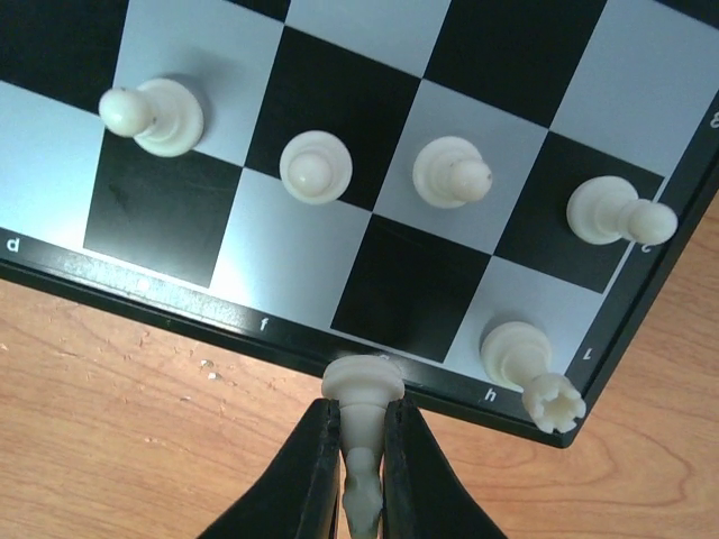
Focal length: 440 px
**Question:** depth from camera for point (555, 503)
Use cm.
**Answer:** Roughly 15.1 cm.

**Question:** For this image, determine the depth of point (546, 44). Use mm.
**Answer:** Roughly 95 mm.

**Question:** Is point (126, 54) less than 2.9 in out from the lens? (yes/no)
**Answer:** No.

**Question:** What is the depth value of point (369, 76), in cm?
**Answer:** Roughly 9.6 cm.

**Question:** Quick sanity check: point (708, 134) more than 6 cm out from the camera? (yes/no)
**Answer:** Yes.

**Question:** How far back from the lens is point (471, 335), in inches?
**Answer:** Roughly 4.5 in.

